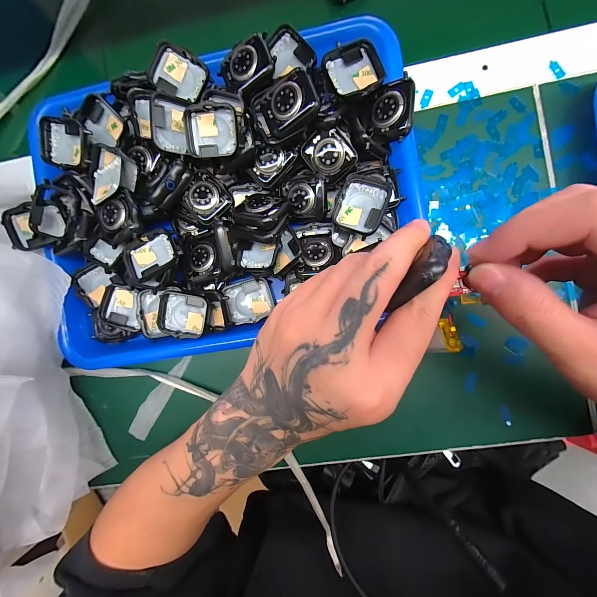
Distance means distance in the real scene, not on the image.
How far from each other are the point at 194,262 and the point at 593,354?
0.824ft

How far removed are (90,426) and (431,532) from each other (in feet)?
1.09

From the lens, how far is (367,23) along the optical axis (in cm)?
21.7

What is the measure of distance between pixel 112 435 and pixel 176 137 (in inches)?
11.17

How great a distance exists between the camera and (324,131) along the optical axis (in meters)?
0.22

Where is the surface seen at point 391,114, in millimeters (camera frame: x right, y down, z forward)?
(71, -141, 210)

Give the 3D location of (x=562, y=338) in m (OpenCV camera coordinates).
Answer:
(0.113, 0.017, 0.117)

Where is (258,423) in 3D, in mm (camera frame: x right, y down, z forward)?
(-23, 71, 155)

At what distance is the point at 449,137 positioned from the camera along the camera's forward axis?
24.1 centimetres

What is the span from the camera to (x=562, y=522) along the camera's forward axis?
0.22 meters

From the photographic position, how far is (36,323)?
23.9cm

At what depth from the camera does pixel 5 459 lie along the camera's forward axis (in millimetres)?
188

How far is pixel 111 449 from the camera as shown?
266 mm

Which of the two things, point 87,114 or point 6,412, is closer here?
point 6,412

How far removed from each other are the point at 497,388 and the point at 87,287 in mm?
383

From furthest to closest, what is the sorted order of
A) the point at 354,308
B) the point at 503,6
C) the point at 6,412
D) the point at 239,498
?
1. the point at 239,498
2. the point at 503,6
3. the point at 6,412
4. the point at 354,308

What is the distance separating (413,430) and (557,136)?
28.1 centimetres

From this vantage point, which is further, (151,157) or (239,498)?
(239,498)

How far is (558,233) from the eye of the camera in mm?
108

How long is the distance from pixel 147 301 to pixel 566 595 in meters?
0.38

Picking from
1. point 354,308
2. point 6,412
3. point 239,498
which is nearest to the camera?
point 354,308

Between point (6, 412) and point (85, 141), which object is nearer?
point (6, 412)

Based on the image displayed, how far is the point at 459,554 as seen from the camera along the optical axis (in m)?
0.23
